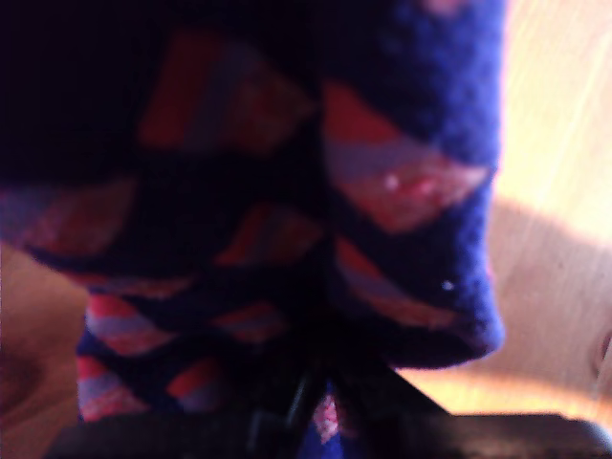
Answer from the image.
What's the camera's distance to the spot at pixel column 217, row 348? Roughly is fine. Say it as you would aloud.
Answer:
One hundred five millimetres
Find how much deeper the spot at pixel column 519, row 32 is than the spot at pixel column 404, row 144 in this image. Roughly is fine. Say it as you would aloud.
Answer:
One hundred millimetres
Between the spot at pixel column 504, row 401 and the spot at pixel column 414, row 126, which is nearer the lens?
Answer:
The spot at pixel column 414, row 126
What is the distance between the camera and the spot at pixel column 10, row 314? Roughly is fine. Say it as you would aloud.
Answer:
One hundred nineteen millimetres
